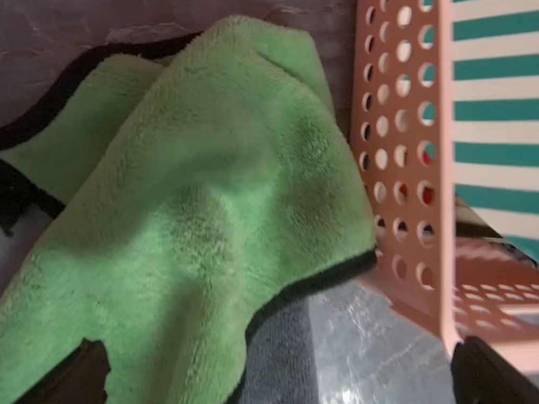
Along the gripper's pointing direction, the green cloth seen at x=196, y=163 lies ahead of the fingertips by 6.7 cm.
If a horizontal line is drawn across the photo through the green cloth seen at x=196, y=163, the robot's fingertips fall below it.
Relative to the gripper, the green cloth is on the left.
